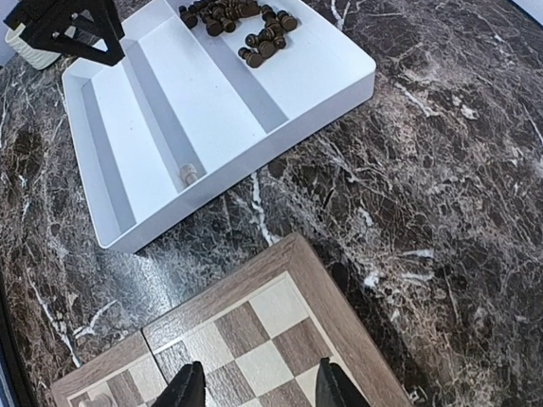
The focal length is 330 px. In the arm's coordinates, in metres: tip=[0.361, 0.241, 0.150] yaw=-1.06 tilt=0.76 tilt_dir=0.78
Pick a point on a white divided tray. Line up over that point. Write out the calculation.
White divided tray: pixel (180, 103)
Going straight down, the gripper lands at: (304, 341)
Gap right in the picture ≈ -0.115 m
Gap up in the picture ≈ 0.214 m
Picture right, in the arm's axes = (cos(yaw), sin(yaw)) = (cos(-1.06), sin(-1.06)) = (0.489, -0.872)
Picture up, in the arm's axes = (-sin(yaw), cos(yaw)) = (0.872, 0.489)
Move = gap right · picture right + gap up · picture up = -0.115 · (0.489, -0.872) + 0.214 · (0.872, 0.489) = (0.130, 0.205) m
Goal = tip + move = (0.361, 0.241) + (0.130, 0.205) = (0.491, 0.446) m
Length of the move = √(0.130² + 0.205²) = 0.243 m
Lined up to begin with (within 0.02 m)? 0.243 ≥ 0.02, so no
